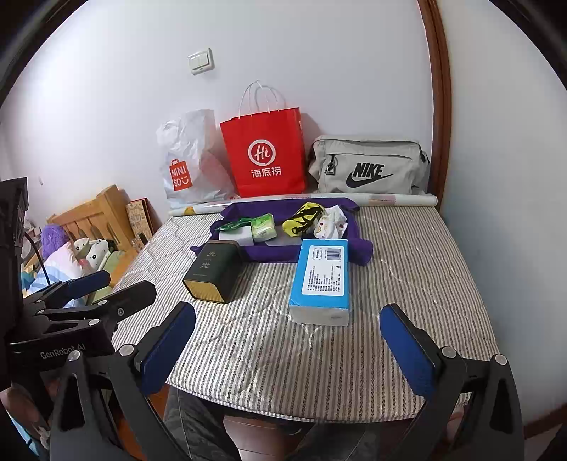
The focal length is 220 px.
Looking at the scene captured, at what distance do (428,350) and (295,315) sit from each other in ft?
0.889

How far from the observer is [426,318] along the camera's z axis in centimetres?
30.5

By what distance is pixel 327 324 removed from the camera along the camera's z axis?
12.89 inches

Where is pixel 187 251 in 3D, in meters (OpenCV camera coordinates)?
(-0.272, 0.026, 0.549)

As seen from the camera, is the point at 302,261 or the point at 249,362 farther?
the point at 302,261

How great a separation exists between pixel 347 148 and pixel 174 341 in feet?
2.051

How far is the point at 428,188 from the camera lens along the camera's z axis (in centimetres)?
70.4

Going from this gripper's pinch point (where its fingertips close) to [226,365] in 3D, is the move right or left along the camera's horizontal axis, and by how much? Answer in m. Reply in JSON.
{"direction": "left", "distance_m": 0.098}

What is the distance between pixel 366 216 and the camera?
559 millimetres

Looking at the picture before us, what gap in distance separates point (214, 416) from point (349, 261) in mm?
472

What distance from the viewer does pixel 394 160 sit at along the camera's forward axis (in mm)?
547

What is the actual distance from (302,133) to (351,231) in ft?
1.206

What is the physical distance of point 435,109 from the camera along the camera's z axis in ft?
1.690

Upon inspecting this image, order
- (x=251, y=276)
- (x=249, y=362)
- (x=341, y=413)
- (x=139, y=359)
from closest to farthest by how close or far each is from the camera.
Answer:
(x=139, y=359), (x=341, y=413), (x=249, y=362), (x=251, y=276)

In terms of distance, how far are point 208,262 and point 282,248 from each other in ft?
0.502

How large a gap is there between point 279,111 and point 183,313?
0.595m

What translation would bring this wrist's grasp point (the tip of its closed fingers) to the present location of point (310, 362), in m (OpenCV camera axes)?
(0.034, 0.145, 0.163)

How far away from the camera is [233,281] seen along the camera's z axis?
42.7cm

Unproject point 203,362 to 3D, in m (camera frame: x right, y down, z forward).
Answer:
(-0.141, 0.201, 0.303)

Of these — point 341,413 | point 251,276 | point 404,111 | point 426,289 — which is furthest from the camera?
point 404,111

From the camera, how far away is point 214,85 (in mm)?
581

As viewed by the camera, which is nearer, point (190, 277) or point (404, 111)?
point (190, 277)

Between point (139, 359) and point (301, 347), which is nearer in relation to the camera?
point (139, 359)

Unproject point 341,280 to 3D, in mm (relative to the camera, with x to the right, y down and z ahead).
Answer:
(84, 61, 331)

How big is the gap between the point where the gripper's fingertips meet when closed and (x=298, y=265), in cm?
24.4

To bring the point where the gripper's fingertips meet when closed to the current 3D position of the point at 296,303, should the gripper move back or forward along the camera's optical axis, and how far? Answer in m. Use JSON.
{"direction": "forward", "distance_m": 0.182}

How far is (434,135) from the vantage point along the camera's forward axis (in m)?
0.583
